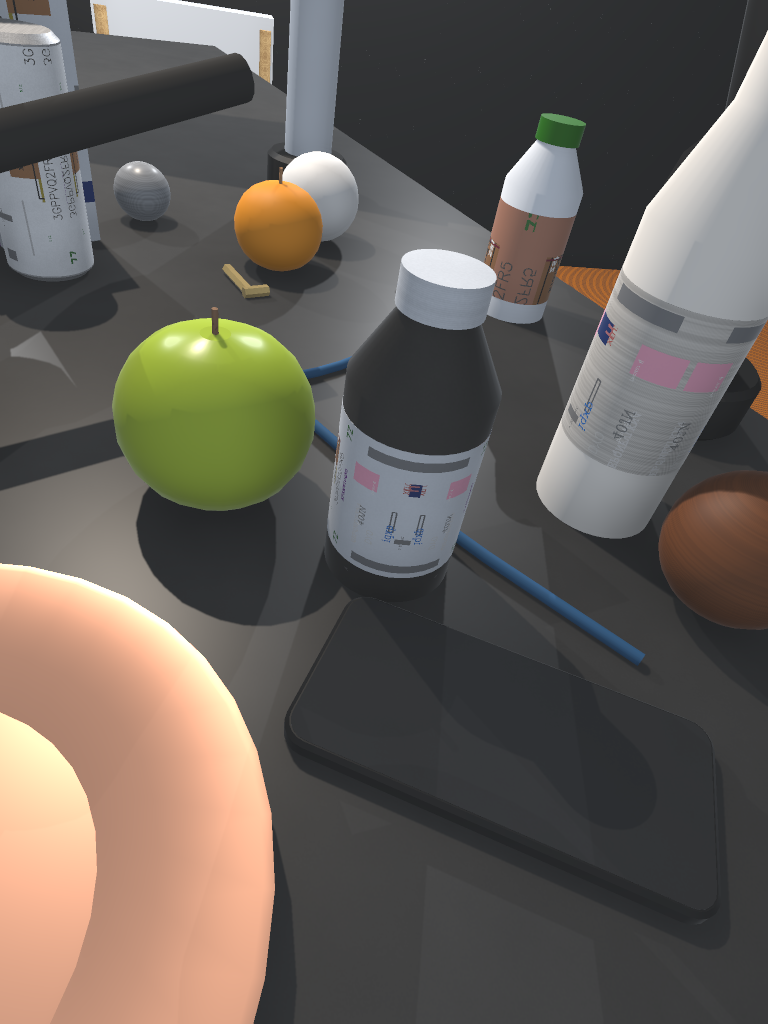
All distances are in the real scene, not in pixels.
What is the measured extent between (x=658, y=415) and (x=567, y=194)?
235mm

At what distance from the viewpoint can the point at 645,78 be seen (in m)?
2.572

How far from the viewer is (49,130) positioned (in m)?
0.275

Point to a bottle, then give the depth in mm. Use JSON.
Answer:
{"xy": [535, 221], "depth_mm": 434}

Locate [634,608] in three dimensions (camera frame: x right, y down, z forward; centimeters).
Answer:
(11.0, 4.2, 28.0)

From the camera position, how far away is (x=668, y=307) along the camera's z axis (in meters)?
0.240

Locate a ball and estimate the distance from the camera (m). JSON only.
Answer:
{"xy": [326, 189], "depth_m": 0.497}

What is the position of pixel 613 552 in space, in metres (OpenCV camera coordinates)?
(0.110, 0.019, 0.305)

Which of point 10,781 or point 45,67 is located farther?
point 45,67

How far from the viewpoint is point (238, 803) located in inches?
6.99

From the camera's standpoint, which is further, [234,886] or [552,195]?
[552,195]

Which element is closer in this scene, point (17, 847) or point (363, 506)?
point (17, 847)

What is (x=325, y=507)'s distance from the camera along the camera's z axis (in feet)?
0.978

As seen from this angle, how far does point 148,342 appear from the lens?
249mm

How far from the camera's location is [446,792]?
0.197m

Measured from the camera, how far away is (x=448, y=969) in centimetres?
17.0

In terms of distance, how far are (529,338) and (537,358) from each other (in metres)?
0.030

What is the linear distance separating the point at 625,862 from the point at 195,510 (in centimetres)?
21.0

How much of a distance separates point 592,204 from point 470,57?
85.4cm
